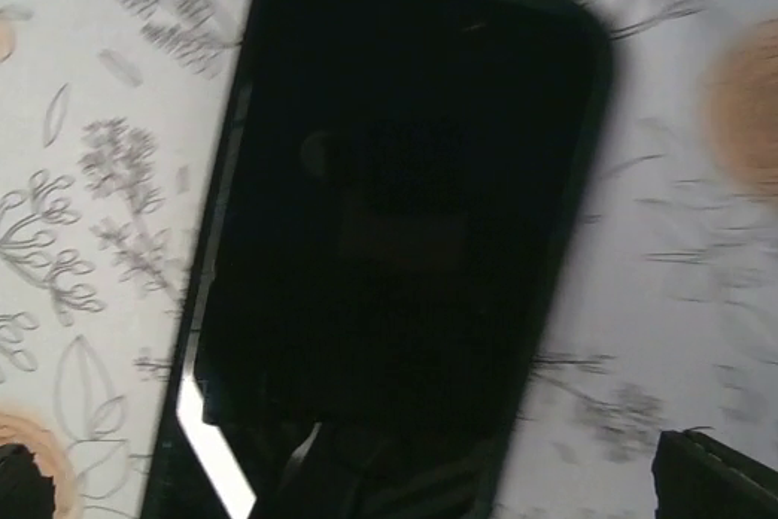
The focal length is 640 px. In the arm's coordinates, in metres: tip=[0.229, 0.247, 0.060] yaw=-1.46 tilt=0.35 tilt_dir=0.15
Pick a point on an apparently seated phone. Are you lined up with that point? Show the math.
Apparently seated phone: pixel (421, 85)
Where the gripper would land: (362, 376)
Gap right in the image ≈ 0.013 m
Gap up in the image ≈ 0.064 m
Image right, in the arm's axes = (cos(yaw), sin(yaw)) = (cos(-1.46), sin(-1.46)) = (0.111, -0.994)
Image up, in the arm's axes = (-sin(yaw), cos(yaw)) = (0.994, 0.111)
Move = gap right × image right + gap up × image up = 0.013 × (0.111, -0.994) + 0.064 × (0.994, 0.111) = (0.065, -0.006) m
Goal = tip + move = (0.229, 0.247) + (0.065, -0.006) = (0.294, 0.241) m
Distance to move = √(0.065² + (-0.006)²) = 0.065 m
Lined up (within 0.02 m)? 0.065 ≥ 0.02, so no
